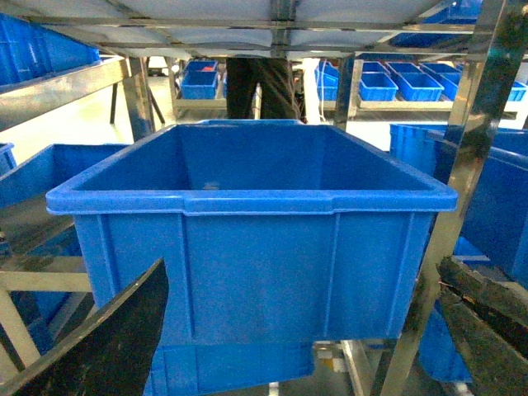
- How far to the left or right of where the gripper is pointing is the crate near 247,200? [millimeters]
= 26 to the left
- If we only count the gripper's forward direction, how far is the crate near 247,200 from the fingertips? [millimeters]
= 159
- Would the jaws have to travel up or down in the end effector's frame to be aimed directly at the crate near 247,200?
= down
